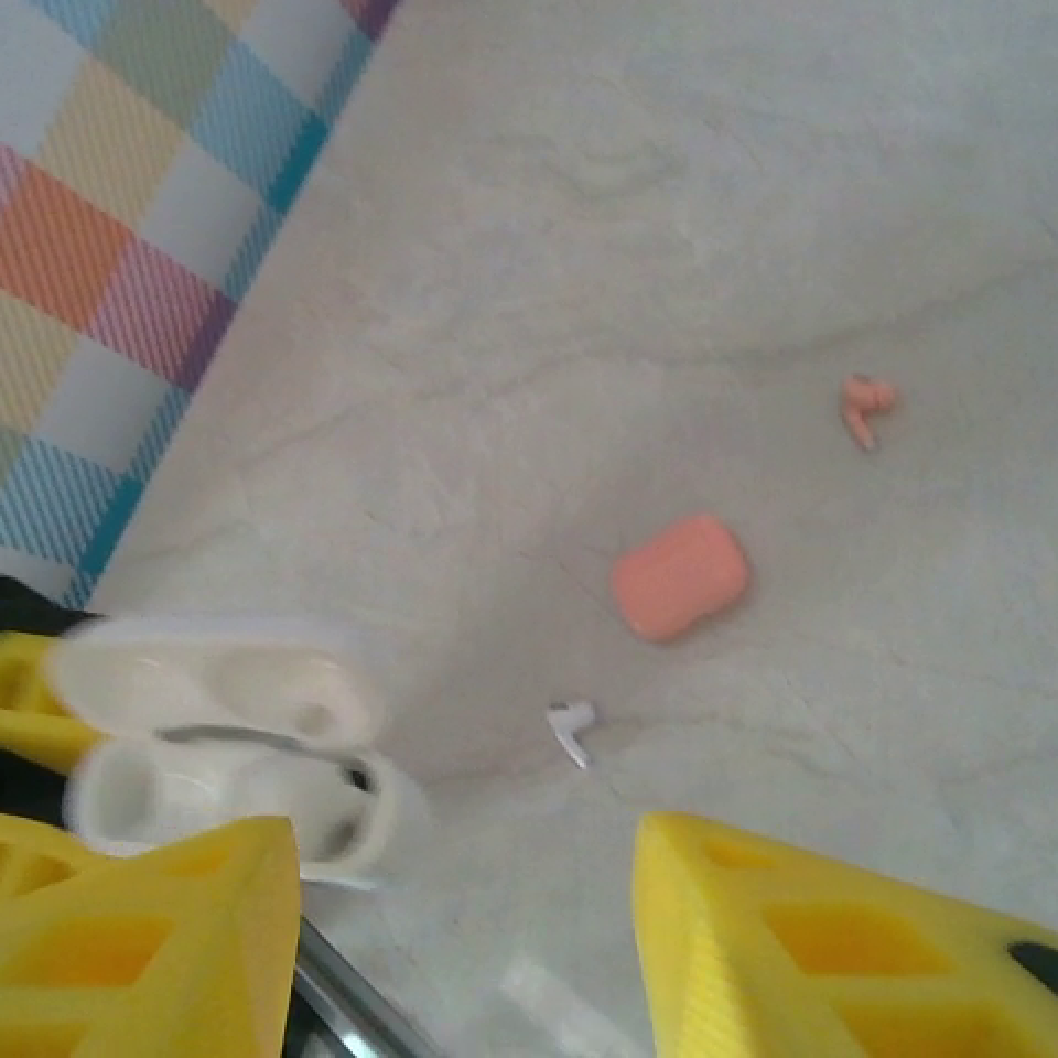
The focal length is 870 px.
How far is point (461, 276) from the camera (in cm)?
55.2
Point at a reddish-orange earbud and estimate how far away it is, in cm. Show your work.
Pixel: (860, 400)
Endpoints: (850, 432), (875, 381)
Size in pixels = sqrt((875 - 850)**2 + (432 - 381)**2) = 57 px
True size ~ 2.4 cm
Distance from the camera = focal length * true size / size in pixels = 870 * 2.4 / 57 = 36.6 cm
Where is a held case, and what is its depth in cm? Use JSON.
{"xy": [228, 761], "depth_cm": 14.1}
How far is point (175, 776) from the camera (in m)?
0.145
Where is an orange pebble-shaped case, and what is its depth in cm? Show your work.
Pixel: (679, 578)
Endpoints: (619, 612), (740, 543)
Size in pixels = sqrt((740 - 619)**2 + (612 - 543)**2) = 139 px
True size ~ 6.2 cm
Distance from the camera = focal length * true size / size in pixels = 870 * 6.2 / 139 = 38.8 cm
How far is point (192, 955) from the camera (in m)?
0.063
